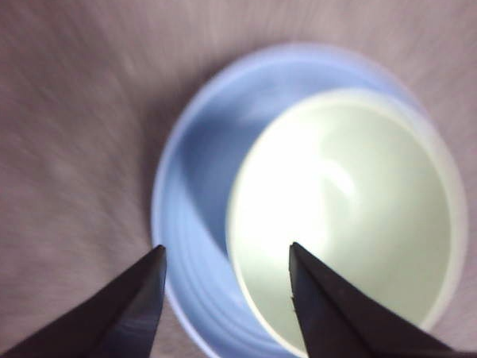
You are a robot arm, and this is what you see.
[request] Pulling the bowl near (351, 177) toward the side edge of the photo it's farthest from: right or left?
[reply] left
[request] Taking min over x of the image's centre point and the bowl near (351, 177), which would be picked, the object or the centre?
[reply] the centre
